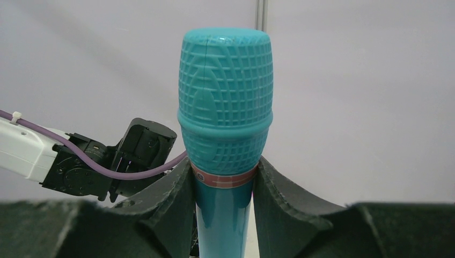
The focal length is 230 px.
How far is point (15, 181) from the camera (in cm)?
58.8
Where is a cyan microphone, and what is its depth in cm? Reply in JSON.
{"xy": [226, 67], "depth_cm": 8.6}
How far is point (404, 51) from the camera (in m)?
0.46
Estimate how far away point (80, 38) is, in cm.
60.4
